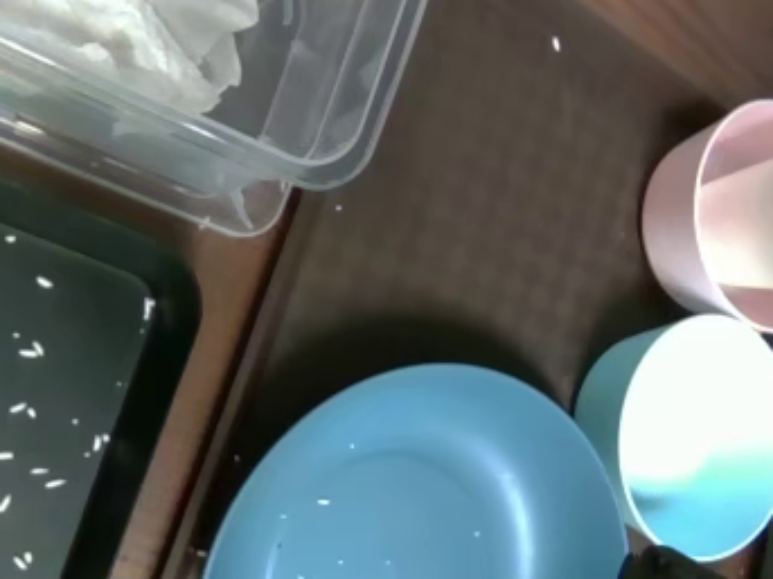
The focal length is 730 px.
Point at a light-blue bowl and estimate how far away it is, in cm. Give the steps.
Pixel: (683, 406)
Opposite edges: (648, 331), (750, 539)
Size in the image = √((750 − 648)² + (539 − 331)²) = 232 px
True size ≈ 11.7 cm
Distance = focal length × true size / size in the image = 730 × 11.7 / 232 = 36.8 cm
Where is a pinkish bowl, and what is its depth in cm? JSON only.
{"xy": [767, 127], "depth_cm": 38.5}
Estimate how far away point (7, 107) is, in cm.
26.9
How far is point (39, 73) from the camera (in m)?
0.239
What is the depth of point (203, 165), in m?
0.295
